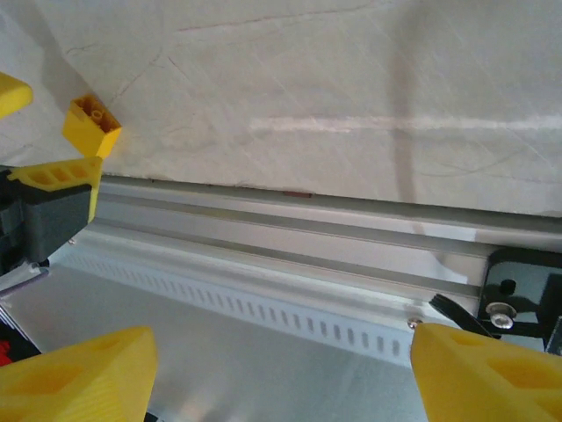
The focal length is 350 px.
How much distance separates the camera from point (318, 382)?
0.320 m

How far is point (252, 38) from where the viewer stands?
6.56 inches

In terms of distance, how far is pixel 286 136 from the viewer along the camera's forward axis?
0.620ft

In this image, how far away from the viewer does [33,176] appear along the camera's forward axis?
0.181 metres

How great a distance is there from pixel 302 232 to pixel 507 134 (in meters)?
0.122

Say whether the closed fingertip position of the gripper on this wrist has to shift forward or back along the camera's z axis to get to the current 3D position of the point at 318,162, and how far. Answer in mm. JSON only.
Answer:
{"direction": "forward", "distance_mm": 96}

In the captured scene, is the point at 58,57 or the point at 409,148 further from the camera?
the point at 58,57

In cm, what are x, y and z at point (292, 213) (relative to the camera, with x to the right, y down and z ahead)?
(1.0, 0.1, 21.8)

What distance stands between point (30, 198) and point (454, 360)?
191 millimetres

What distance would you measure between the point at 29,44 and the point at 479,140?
28.9 centimetres

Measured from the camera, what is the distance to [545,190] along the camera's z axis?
0.481ft

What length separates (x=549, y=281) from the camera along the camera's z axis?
6.40 inches

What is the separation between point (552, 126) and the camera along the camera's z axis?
0.438 ft

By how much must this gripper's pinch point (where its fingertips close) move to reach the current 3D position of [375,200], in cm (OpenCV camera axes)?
(5.2, -4.1, 9.6)

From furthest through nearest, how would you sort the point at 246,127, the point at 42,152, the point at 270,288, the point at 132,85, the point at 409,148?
the point at 42,152 → the point at 270,288 → the point at 132,85 → the point at 246,127 → the point at 409,148

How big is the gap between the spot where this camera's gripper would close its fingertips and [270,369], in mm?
282

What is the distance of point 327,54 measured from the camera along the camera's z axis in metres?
0.156

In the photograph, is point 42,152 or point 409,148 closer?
point 409,148

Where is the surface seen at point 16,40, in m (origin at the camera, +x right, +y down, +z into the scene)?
(-0.184, -0.122, 0.242)

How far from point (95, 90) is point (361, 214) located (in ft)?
0.644

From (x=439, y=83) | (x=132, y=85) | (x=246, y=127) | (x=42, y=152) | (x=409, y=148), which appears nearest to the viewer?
(x=439, y=83)

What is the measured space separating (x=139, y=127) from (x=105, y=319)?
352mm

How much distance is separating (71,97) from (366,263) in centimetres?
23.9

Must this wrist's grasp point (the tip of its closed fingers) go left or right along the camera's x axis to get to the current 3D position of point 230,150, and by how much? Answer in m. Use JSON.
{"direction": "left", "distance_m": 0.030}

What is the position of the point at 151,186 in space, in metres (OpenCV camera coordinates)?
(-0.097, -0.020, 0.268)

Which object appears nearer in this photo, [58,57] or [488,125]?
[488,125]

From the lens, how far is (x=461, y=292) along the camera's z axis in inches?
7.71
